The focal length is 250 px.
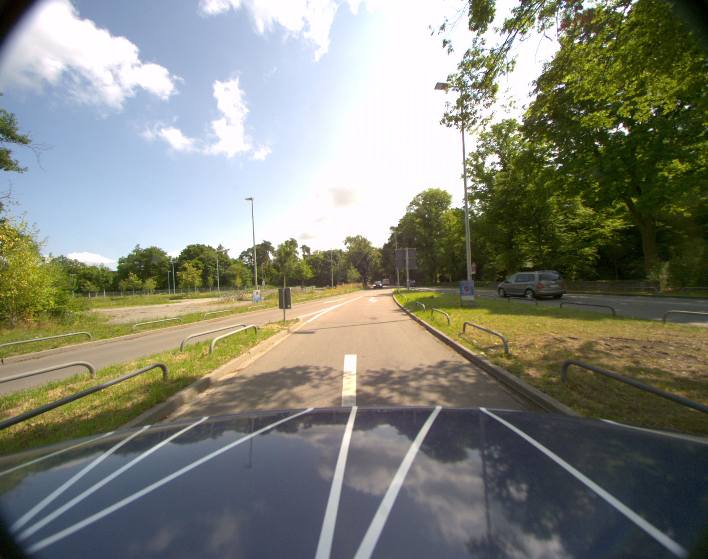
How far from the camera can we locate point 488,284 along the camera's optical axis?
110ft

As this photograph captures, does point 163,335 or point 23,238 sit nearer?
point 163,335

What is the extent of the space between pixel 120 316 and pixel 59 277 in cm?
579

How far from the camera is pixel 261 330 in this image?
8.01m

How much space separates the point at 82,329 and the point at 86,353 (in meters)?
5.78

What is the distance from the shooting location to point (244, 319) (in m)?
12.7

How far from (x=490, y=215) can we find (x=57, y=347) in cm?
3233

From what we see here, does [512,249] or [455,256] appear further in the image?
[455,256]

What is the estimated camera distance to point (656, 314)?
879cm

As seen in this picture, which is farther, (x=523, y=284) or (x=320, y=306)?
(x=320, y=306)

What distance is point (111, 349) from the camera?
7.63 metres

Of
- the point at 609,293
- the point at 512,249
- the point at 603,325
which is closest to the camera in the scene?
the point at 603,325

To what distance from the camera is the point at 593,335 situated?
5652 mm

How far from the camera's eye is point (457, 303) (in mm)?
12869

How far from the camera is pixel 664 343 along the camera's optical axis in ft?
15.9

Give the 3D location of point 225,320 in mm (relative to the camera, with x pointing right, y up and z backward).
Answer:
(-6491, -1909, -12456)

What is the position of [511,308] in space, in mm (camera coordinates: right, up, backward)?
(6906, -1139, -10987)

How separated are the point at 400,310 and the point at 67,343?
13.1 m

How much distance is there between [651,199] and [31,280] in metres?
32.0

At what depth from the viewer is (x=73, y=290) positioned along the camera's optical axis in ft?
46.0

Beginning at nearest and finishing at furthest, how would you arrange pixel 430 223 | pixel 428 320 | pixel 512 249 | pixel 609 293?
pixel 428 320, pixel 609 293, pixel 512 249, pixel 430 223

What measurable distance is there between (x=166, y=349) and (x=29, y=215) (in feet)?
33.8

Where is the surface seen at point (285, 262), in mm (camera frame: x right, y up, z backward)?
(-7900, 2161, -27859)
